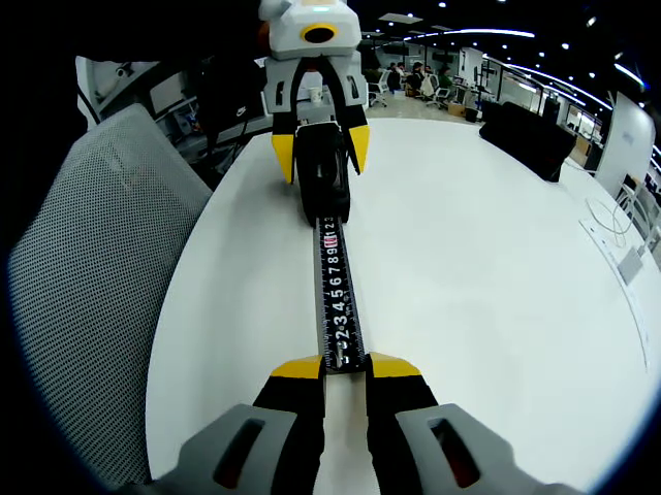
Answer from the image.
> Planning a pinch grasp on the numbered blade: how wide is it? No need to be exact. Tell me briefly.
1 inch, roughly.
